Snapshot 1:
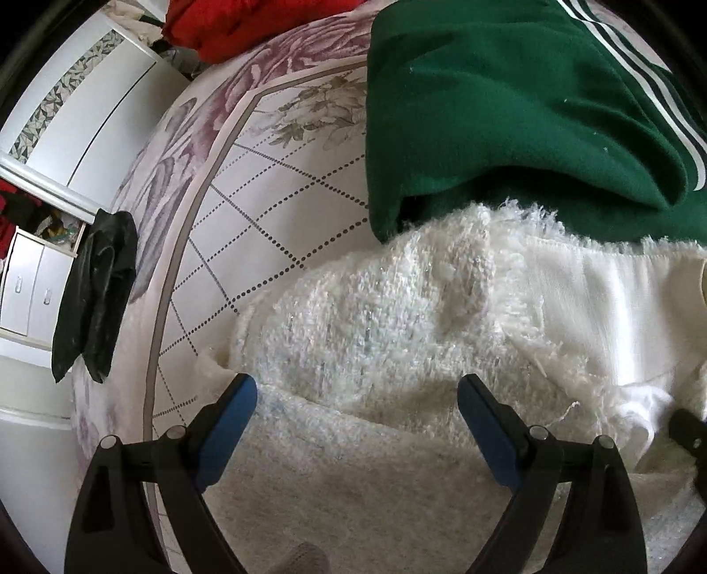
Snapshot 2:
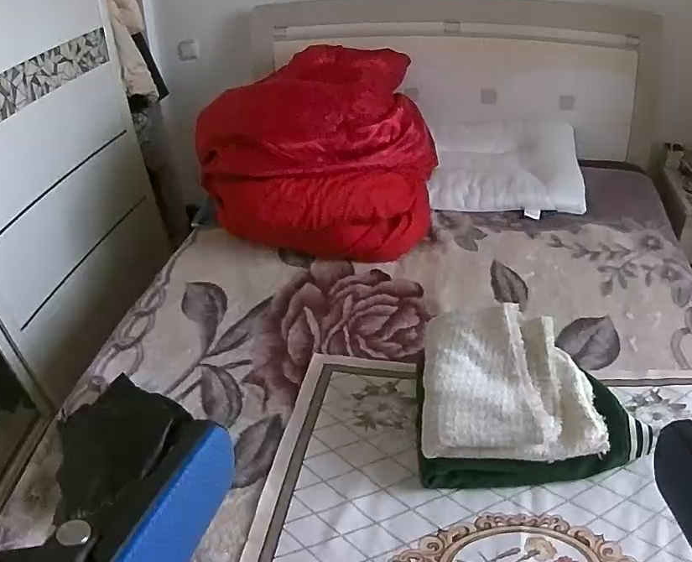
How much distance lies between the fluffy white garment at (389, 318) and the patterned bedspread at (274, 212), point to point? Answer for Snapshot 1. 14.5 cm.
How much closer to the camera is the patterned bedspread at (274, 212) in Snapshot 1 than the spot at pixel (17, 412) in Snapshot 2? 116.8 cm.
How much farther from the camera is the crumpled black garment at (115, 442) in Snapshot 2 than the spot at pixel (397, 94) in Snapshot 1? 65.1 cm.
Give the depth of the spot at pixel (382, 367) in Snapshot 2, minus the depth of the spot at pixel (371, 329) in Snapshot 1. 82.6 cm.
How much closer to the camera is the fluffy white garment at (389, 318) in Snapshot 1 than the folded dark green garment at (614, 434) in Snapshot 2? 57.4 cm.
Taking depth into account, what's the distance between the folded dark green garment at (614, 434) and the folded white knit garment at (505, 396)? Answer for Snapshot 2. 18.0 cm.
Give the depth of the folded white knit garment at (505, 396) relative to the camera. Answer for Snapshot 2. 75.4 cm.
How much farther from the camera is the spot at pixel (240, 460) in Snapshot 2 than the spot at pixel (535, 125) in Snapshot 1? 71.1 cm.
